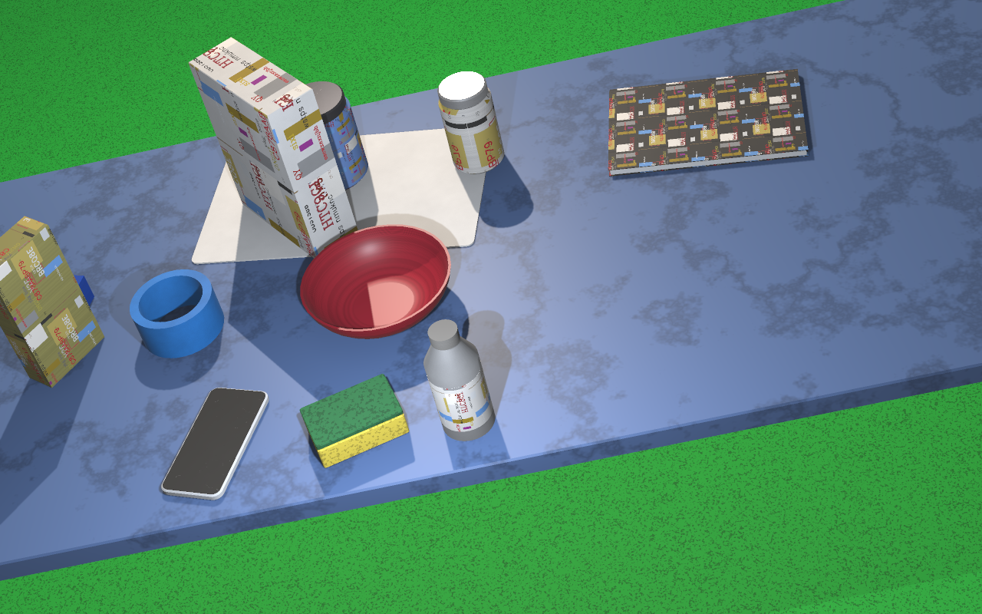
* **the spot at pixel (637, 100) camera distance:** 1.9 m.
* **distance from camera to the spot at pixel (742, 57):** 2.0 m.
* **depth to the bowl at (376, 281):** 1.8 m.
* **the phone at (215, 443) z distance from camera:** 1.7 m.
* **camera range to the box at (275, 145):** 1.7 m.
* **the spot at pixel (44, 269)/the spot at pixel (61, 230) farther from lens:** The spot at pixel (61, 230).
